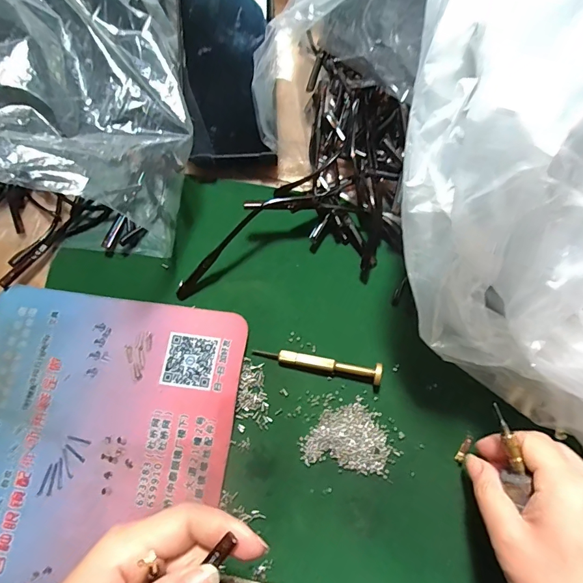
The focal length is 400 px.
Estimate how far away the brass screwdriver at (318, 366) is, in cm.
29.4
